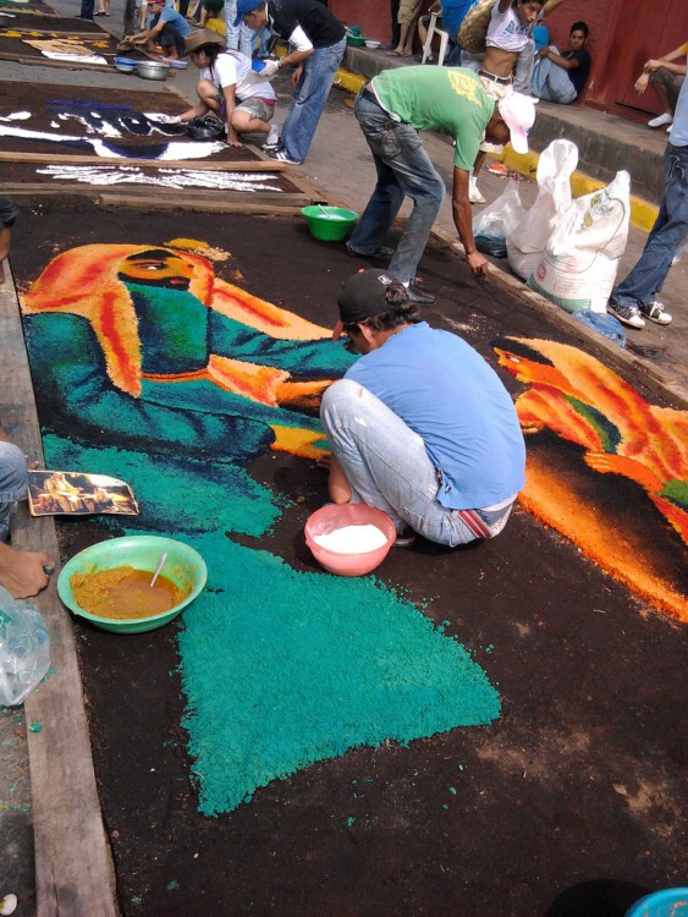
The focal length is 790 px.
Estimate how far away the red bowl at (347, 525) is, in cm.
309.4
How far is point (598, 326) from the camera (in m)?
5.586
